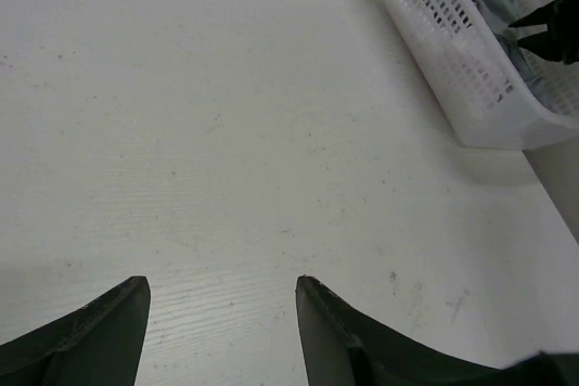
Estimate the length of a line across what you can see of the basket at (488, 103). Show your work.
Actual size: about 29.1 cm
Opposite edges: (389, 12), (574, 135)
Size in the image = sqrt((574 - 389)^2 + (135 - 12)^2) = 222 px
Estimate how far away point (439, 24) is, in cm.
53.0
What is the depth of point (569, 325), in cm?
48.2
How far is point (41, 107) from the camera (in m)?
0.30
